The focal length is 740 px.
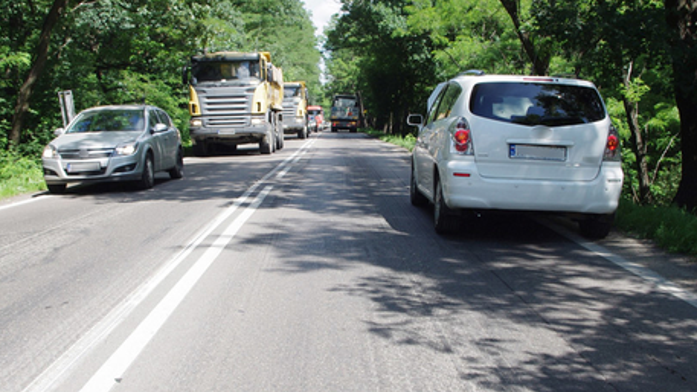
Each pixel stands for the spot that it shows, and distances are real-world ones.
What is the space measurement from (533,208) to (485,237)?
773 mm

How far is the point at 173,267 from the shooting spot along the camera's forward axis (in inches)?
263

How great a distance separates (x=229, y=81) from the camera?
2534cm

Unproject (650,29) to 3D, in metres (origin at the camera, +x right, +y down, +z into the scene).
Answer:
(3.82, -2.10, 9.51)

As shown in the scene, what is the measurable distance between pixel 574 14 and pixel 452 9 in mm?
14089

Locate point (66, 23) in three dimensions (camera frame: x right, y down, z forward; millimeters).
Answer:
(-8202, -5004, 21572)

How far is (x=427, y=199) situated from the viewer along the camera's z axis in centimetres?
1007

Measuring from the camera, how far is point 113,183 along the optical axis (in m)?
15.5

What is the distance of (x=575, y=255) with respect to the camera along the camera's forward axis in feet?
23.8

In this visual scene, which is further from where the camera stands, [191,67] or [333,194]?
[191,67]

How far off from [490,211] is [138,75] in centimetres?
2200

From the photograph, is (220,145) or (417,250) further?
(220,145)

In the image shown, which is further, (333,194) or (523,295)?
(333,194)

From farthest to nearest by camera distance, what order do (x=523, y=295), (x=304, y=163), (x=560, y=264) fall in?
(x=304, y=163), (x=560, y=264), (x=523, y=295)

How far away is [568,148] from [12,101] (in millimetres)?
18468

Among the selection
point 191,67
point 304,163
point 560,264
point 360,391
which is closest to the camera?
point 360,391

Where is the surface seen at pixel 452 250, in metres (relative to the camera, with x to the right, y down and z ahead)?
(1.04, 0.55, 7.46)

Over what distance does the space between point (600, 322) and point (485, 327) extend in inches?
31.2

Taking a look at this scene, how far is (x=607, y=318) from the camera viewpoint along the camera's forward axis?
5055mm

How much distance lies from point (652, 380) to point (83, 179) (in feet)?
37.1

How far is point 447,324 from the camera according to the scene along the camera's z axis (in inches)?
192

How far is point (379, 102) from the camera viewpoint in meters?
58.0

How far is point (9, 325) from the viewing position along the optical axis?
4.90 meters
